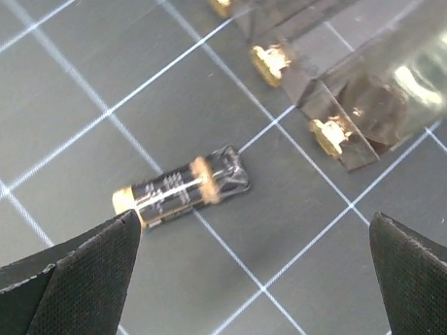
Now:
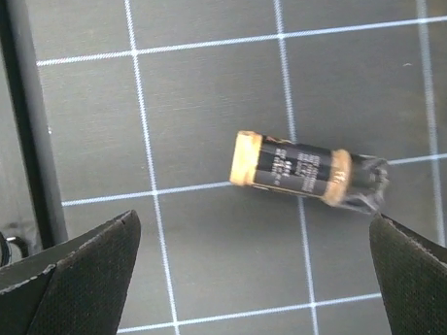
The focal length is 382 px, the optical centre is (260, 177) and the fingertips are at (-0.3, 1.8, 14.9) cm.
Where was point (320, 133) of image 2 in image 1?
[179, 158]
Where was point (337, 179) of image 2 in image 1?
[202, 180]
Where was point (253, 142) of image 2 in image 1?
[125, 192]
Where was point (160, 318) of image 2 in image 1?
out of view
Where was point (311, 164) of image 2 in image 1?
[176, 181]
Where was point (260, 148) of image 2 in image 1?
[133, 193]
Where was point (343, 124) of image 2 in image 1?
[194, 143]
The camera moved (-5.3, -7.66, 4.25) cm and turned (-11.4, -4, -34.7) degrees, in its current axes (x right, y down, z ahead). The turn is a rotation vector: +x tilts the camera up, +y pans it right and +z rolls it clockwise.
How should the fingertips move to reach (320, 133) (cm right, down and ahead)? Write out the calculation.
In image 1: (179, 158)
Lens distortion: small
With the camera's turn undone = (179, 158) rotated by (11.4, 4, 34.7) degrees = (251, 48)
Disparity in y = 48 - 133 = -85 px
Pixels from centre = 48 - 177 = -129 px
Depth = (focal length × move down - pixels from centre × move ahead) / disparity = (382 × (-7.66) - (-129) × 4.25) / (-85) = (-2926.12 - (-548.25)) / (-85) = -2377.87 / (-85) = 28.0 cm
Right of the camera = (x - centre x) × depth / focal length = (320 - 260) × 28.0 / 382 = 4.4 cm
Down from the camera = (y - centre y) × depth / focal length = (133 - 177) × 28.0 / 382 = -3.2 cm
Offset = (right, down, depth) - fingertips = (4.4, -3.2, 28.0) - (-0.3, 1.8, 14.9) = (4.7, -5.0, 13.1) cm
Between the fingers? no
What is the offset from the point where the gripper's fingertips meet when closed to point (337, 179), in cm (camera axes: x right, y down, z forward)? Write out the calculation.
In image 1: (202, 180)
Lens distortion: small
With the camera's turn undone = (202, 180) rotated by (11.4, 4, 34.7) degrees = (258, 81)
Disparity in y = 81 - 179 = -98 px
Pixels from centre = 81 - 177 = -96 px
Depth = (focal length × move down - pixels from centre × move ahead) / disparity = (382 × (-7.66) - (-96) × 4.25) / (-98) = (-2926.12 - (-408)) / (-98) = -2518.12 / (-98) = 25.7 cm
Right of the camera = (x - centre x) × depth / focal length = (337 - 260) × 25.7 / 382 = 5.2 cm
Down from the camera = (y - centre y) × depth / focal length = (179 - 177) × 25.7 / 382 = 0.1 cm
Offset = (right, down, depth) - fingertips = (5.2, 0.1, 25.7) - (-0.3, 1.8, 14.9) = (5.5, -1.7, 10.8) cm
Between the fingers? no
